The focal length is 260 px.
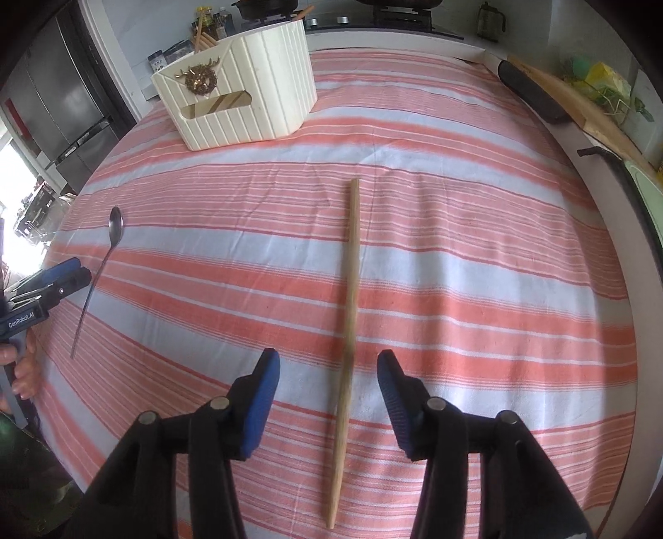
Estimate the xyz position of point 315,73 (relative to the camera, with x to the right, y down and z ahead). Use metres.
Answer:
(-0.021, -0.380, 0.335)

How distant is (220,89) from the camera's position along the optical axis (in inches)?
7.02

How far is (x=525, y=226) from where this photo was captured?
15.7cm

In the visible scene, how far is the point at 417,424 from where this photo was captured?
6.9cm

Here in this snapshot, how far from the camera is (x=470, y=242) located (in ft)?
0.52

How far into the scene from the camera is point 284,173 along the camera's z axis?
209 mm

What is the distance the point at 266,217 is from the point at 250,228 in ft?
0.05

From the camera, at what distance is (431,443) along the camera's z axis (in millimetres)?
63

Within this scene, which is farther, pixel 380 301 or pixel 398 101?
pixel 398 101

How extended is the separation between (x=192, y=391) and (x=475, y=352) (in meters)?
0.18

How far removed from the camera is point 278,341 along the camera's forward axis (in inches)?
5.81

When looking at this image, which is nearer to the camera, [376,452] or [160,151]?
[376,452]

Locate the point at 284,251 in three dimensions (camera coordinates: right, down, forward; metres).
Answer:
(-0.030, -0.024, 0.174)

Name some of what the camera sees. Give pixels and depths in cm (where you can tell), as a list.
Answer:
- fridge (62,103)
- wooden board (580,108)
- spoon (108,253)
- wooden chopstick (350,314): 14.9 cm

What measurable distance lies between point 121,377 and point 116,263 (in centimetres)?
12.5

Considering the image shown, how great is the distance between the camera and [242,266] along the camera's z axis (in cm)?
17.3

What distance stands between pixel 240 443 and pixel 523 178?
292 millimetres

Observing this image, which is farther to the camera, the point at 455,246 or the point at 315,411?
the point at 455,246
